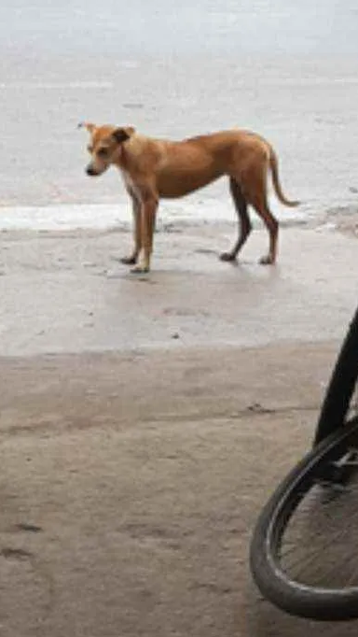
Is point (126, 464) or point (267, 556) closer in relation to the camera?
point (267, 556)

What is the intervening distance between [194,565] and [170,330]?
14.7ft

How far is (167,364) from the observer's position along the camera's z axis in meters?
9.05

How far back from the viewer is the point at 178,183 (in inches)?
496

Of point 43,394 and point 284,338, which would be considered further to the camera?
point 284,338

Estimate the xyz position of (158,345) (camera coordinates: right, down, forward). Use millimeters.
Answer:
(-76, 97, 10191)

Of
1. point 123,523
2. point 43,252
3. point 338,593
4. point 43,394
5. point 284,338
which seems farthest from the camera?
point 43,252

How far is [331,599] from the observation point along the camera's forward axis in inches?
213

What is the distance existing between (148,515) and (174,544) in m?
0.27

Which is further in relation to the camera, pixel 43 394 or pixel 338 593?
pixel 43 394

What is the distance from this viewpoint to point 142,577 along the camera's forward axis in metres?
6.06

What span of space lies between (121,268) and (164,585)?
6267 mm

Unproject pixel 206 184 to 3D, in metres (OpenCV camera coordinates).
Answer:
(0.13, -0.61, 12.75)

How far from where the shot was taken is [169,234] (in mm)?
13309

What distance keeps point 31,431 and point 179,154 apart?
4.97 meters

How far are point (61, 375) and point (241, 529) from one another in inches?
93.9

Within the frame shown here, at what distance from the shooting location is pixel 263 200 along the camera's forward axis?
1241 cm

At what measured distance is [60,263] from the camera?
1222cm

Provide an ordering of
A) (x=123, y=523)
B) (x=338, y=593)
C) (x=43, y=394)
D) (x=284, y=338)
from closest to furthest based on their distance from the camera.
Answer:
(x=338, y=593) < (x=123, y=523) < (x=43, y=394) < (x=284, y=338)

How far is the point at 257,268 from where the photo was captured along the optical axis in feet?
40.7

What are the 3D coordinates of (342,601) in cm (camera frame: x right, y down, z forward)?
(31, 54, 537)

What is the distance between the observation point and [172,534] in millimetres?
6416

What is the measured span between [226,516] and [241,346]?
3.34 meters
